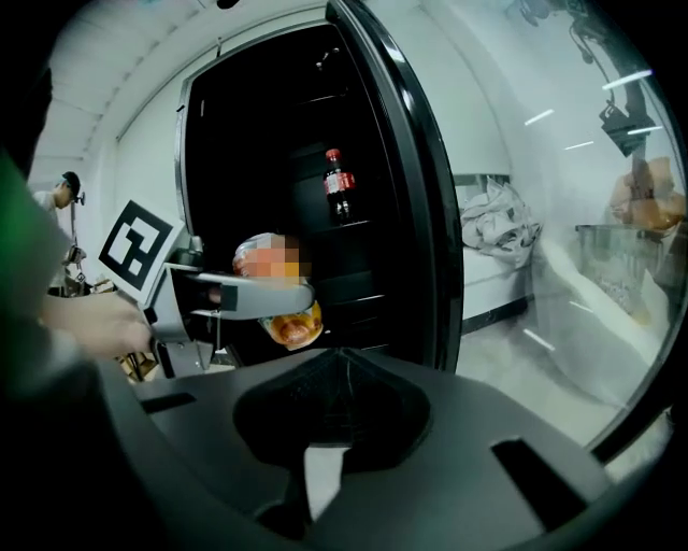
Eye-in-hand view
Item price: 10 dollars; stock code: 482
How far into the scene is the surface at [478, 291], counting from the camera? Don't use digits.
Sixty-two centimetres
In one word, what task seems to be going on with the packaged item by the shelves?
Stocking
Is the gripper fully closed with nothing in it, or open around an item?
Open around an item
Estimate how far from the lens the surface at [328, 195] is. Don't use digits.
Twenty-nine centimetres
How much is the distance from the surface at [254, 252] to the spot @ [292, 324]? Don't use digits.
Eight centimetres
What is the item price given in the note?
10 dollars
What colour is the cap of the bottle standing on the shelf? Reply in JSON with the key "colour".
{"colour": "red"}
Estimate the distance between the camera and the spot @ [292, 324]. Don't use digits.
Fifteen centimetres
